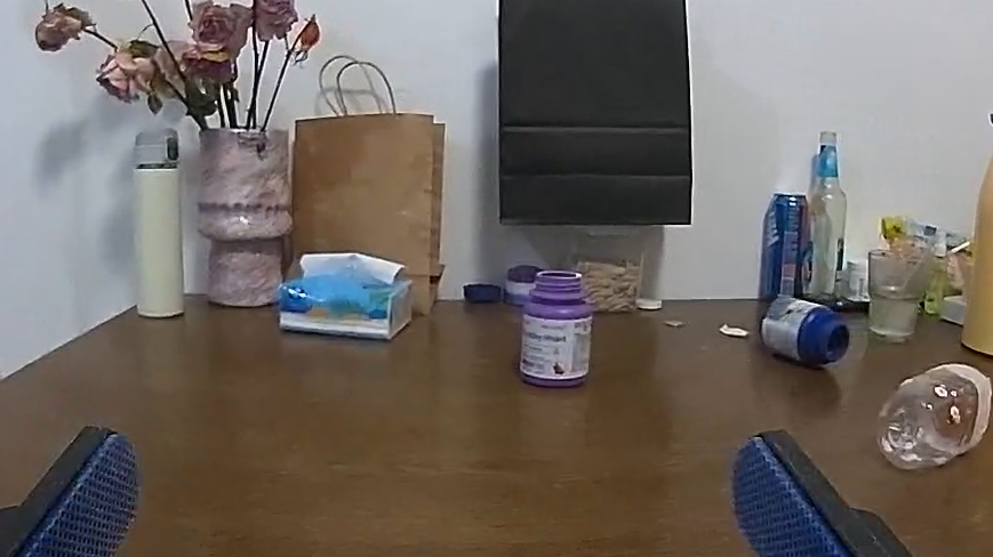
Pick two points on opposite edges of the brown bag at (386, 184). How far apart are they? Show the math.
Physical size ≈ 21.2 cm
Edges: (292, 183), (442, 185)
Size in pixels = √((442 - 292)² + (185 - 183)²) = 150 px
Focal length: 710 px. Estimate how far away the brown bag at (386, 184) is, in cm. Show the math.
Depth = focal length · physical size / size in pixels = 710 · 21.2 / 150 = 100.3 cm
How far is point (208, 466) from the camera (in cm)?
43.5
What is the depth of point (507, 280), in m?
1.000
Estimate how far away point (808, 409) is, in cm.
53.6
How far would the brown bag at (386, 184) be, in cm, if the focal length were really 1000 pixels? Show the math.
Depth = focal length · physical size / size in pixels = 1000 · 21.2 / 150 = 141.3 cm
